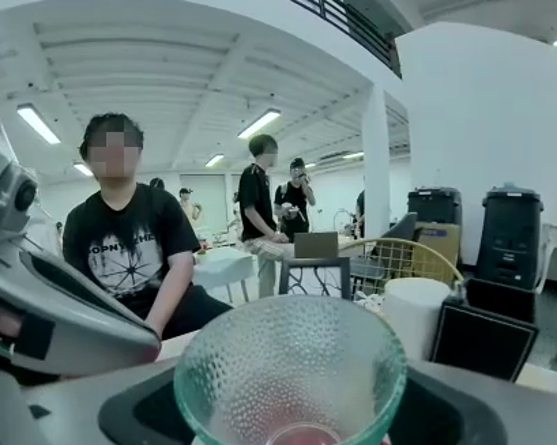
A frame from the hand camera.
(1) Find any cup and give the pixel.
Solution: (289, 368)
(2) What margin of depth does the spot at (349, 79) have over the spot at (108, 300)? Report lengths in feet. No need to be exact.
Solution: ~6ft
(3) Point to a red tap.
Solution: not in the image
